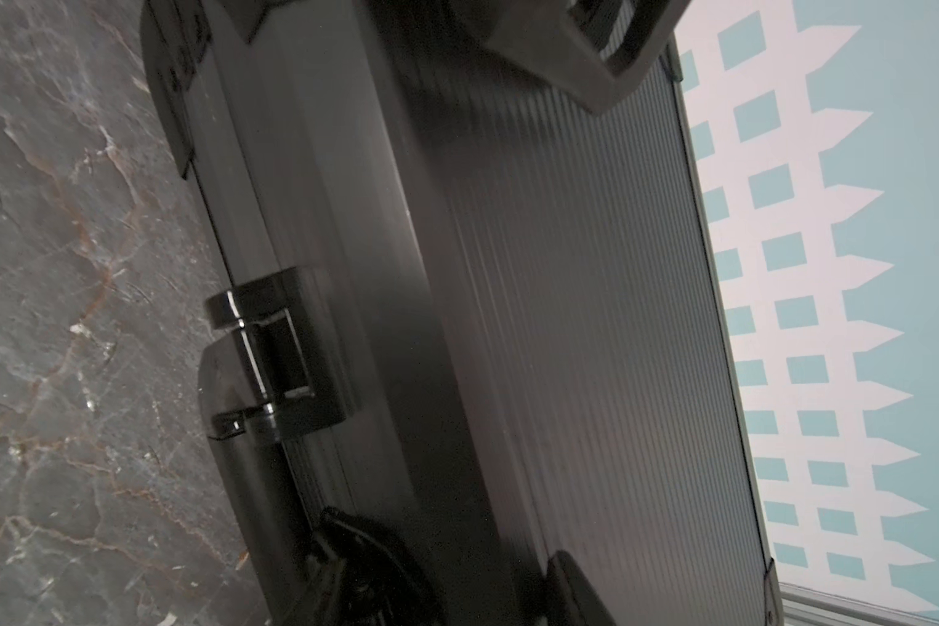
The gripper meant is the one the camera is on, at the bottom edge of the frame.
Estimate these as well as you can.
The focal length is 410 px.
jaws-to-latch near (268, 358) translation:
left by 4.0 centimetres, then up by 4.5 centimetres, then forward by 2.2 centimetres
